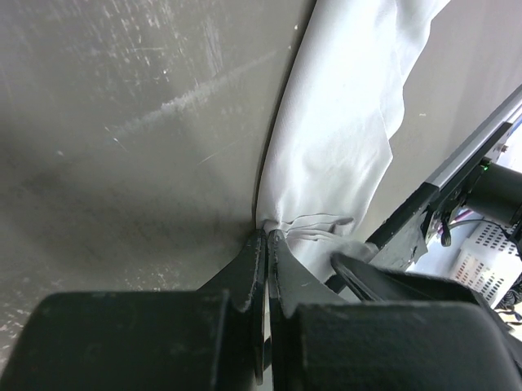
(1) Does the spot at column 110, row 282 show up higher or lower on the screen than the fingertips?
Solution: lower
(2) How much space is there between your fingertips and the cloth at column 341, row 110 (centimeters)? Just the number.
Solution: 6.7
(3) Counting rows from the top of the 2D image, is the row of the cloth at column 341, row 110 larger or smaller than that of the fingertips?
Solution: smaller
